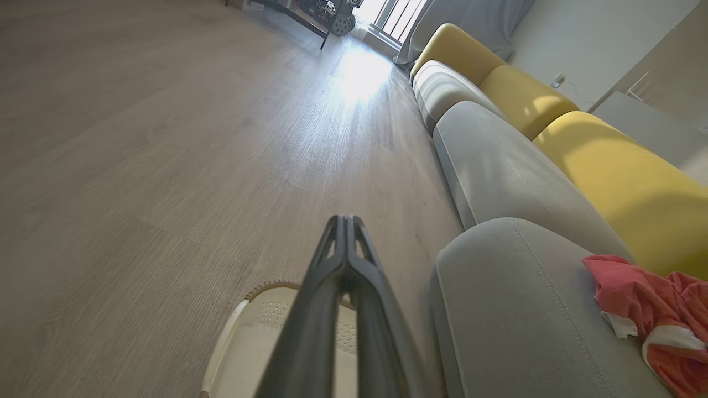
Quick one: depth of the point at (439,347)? 65.2 cm.
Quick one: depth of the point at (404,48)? 326.2 cm.
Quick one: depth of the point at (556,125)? 159.2 cm.
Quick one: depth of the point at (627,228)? 100.4 cm.
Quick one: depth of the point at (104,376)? 34.8 cm.
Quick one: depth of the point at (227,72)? 113.1 cm.
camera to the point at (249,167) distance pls 78.8 cm.
